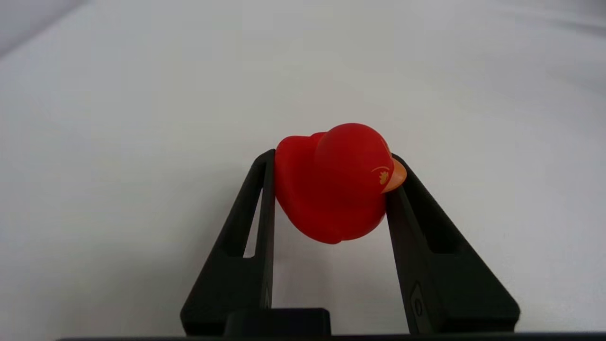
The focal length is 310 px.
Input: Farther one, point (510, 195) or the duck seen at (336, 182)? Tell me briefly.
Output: I'd go with point (510, 195).
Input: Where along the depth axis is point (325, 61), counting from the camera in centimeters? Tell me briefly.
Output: Around 25.3 cm.
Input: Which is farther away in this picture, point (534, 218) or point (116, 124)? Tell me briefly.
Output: I think point (116, 124).
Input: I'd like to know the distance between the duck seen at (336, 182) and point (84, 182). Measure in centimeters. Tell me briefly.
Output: roughly 18.3 cm
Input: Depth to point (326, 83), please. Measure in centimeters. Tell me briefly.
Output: 23.8 cm from the camera.
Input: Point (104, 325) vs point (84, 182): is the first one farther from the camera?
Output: No
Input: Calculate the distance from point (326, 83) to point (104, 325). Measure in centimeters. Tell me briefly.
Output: That's roughly 20.6 cm.
